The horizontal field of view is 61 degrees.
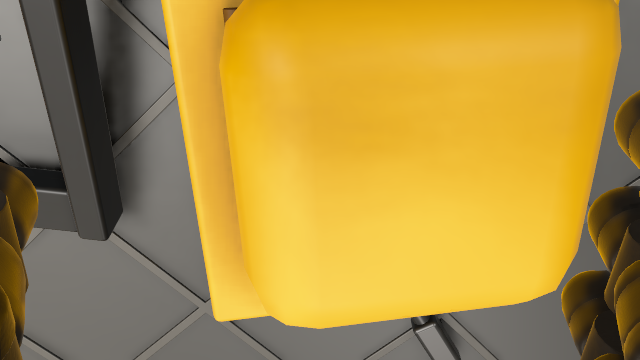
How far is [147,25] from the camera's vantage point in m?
0.355

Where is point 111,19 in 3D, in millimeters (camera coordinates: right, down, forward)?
(-135, -104, 353)

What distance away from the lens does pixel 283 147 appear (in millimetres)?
272

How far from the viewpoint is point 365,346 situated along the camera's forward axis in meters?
0.486

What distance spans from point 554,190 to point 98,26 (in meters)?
0.299

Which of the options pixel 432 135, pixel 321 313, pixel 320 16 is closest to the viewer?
pixel 320 16

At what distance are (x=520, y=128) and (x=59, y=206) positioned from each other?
304 millimetres

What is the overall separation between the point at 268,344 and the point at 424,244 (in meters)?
0.234

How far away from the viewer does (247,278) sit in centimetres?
39.5

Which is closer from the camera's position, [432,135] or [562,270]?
[432,135]

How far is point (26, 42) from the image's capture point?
0.359m

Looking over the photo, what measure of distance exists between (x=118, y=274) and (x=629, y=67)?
1.357 feet

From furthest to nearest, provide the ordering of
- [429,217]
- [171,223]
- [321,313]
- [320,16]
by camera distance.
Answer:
[171,223] → [321,313] → [429,217] → [320,16]

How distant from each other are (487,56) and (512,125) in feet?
0.131

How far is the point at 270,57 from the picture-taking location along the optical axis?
255 mm

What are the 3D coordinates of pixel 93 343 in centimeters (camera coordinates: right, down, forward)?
(-20.0, 14.5, 48.2)

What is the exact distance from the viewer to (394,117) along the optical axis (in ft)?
0.879

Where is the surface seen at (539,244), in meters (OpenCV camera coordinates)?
(0.128, 0.038, 0.317)

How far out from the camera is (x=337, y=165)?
27.6cm

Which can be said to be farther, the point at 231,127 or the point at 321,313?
the point at 321,313

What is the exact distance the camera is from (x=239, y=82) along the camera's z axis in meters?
0.267

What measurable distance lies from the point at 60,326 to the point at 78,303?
0.107ft

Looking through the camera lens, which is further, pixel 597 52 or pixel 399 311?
pixel 399 311
